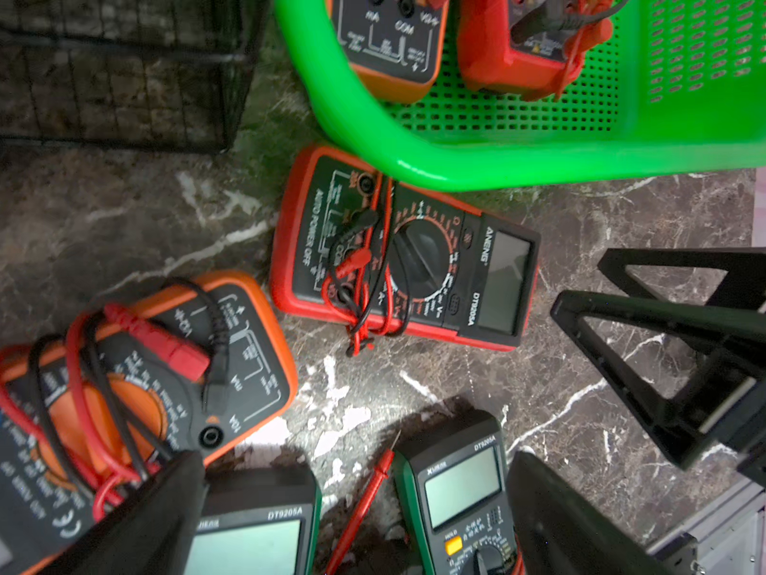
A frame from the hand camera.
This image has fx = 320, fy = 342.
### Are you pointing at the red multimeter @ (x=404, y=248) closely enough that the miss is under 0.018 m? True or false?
False.

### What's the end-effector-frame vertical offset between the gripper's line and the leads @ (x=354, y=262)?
0.026 m up.

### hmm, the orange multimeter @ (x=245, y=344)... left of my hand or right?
For the orange multimeter @ (x=245, y=344), it's left.

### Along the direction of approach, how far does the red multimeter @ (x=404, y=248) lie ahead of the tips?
0.113 m forward.

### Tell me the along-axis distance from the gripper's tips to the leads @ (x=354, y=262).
Approximately 0.087 m.

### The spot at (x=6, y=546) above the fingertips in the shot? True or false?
False.

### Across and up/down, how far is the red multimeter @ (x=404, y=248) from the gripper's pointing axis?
The gripper should go 0.028 m right and 0.022 m up.

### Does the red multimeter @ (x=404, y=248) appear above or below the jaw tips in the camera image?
In the camera image, the red multimeter @ (x=404, y=248) is above the jaw tips.

